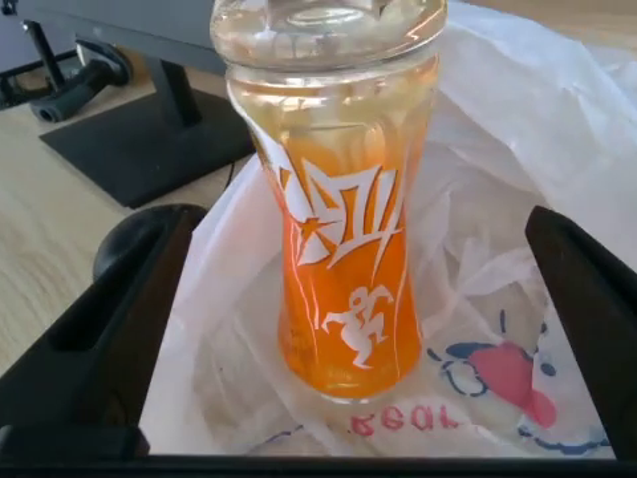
depth from camera for the point at (194, 100)
In meters, please.
=> Roughly 0.460 metres.
Tell me how far into the scene the point at (76, 413) sits, measured from the camera. In meters, please.
=> Roughly 0.066 metres.
How far back from the lens is the point at (347, 438) (meters)?
=> Roughly 0.181 metres.
